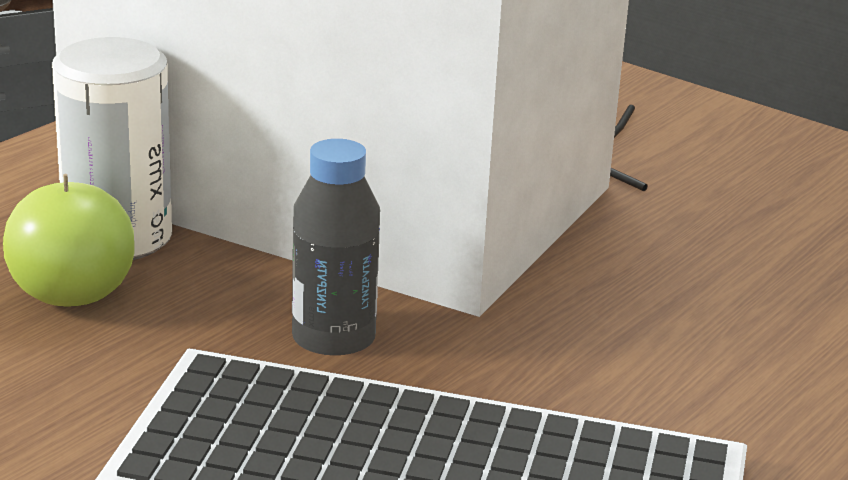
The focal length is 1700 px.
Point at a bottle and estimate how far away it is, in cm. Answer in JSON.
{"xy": [335, 252], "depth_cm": 91.0}
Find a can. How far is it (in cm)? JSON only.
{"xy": [118, 129], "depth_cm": 97.9}
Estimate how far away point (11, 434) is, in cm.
86.1
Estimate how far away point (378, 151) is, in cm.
97.1
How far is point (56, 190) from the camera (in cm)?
95.4
